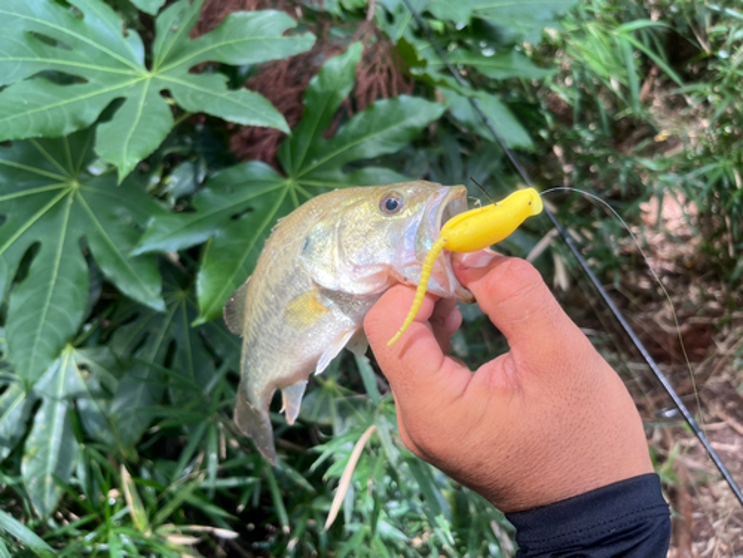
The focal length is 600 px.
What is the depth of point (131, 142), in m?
0.364
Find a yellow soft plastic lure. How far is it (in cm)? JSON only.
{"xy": [476, 235], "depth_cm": 25.5}
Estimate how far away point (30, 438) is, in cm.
52.7
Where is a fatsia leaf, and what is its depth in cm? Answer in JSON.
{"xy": [278, 195], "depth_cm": 45.2}
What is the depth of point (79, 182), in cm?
46.1
